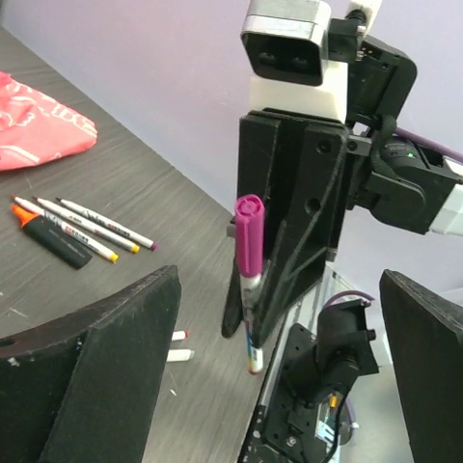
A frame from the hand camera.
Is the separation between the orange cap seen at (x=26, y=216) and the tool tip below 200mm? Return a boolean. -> false
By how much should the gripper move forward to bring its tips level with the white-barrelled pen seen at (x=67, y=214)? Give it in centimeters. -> 22.3cm
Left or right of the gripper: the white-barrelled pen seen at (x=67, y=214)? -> left
